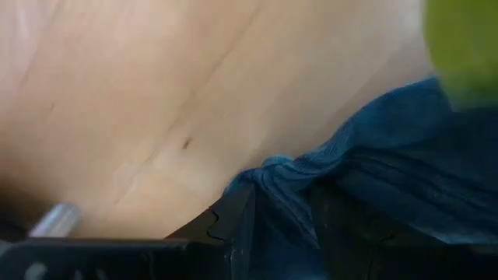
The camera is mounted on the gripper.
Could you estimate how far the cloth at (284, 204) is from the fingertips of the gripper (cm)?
About 1.0 cm
